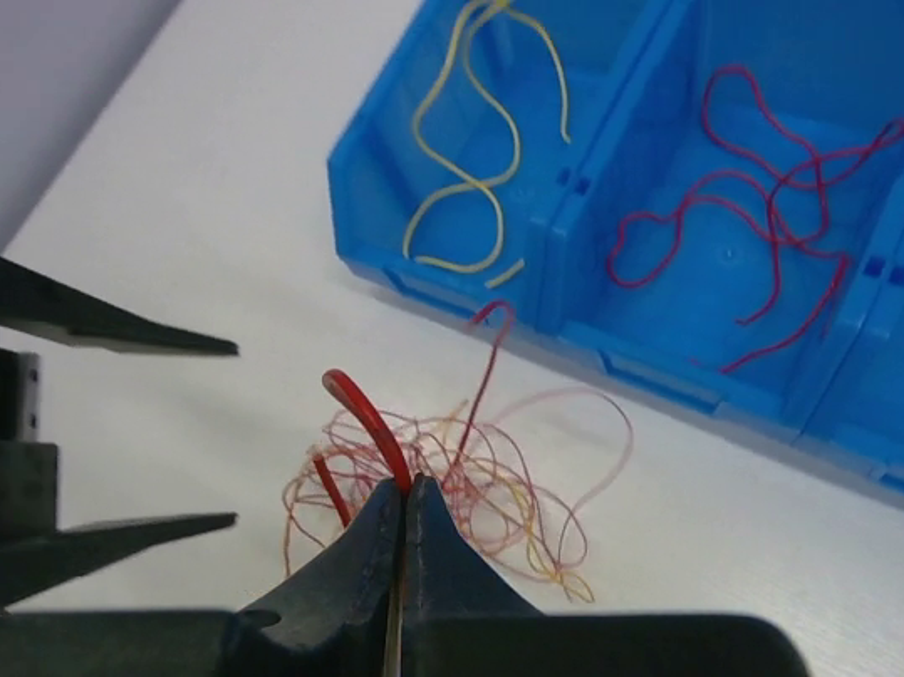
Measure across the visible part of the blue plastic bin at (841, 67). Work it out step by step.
Real size: about 15.4 cm
Opposite edges: (610, 114), (899, 236)
Size in pixels = sqrt((899 - 610)^2 + (236 - 114)^2) = 314 px
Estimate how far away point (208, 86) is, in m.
0.616
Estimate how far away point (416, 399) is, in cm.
46.4
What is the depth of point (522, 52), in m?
0.506
